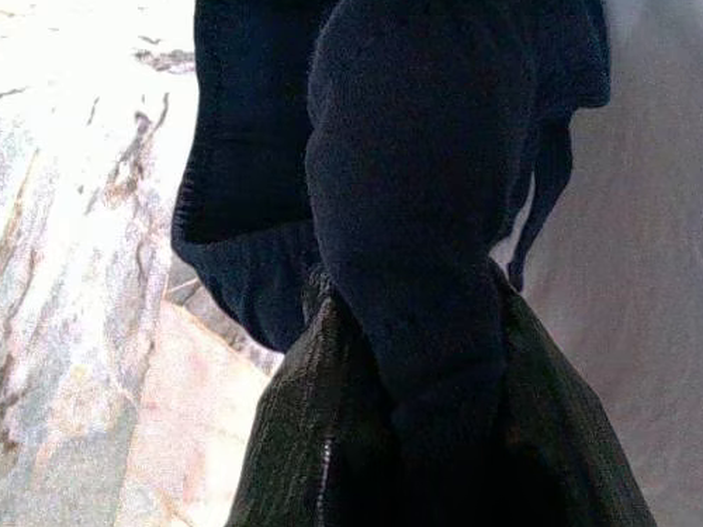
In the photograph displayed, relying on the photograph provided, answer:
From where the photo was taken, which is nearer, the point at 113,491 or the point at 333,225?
the point at 333,225

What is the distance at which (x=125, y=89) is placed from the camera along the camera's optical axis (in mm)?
1120

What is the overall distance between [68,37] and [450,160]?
137.9cm

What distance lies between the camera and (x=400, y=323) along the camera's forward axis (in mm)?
66

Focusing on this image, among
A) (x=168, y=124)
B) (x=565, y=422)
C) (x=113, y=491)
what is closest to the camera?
(x=565, y=422)

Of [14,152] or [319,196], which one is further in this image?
[14,152]

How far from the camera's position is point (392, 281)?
6.6 centimetres

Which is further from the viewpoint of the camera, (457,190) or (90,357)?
(90,357)

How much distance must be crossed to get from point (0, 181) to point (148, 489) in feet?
2.094

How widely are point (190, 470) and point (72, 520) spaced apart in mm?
164

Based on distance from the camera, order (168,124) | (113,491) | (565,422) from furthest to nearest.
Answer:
(168,124) > (113,491) > (565,422)

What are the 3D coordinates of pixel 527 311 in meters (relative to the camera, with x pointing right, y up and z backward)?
(0.022, -0.006, -0.071)

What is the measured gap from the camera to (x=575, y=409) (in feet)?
0.202

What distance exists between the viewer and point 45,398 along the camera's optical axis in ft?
2.759

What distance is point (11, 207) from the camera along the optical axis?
3.304ft

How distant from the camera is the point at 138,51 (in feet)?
3.835

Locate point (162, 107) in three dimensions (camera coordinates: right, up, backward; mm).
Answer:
(-362, 299, -1089)

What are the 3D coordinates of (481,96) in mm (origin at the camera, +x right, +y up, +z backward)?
(16, 20, -69)

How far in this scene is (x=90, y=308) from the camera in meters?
0.901

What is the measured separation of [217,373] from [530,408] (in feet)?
2.676

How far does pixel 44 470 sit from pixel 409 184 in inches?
35.24

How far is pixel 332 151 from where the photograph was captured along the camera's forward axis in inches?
2.76

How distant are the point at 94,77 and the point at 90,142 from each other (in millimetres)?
170
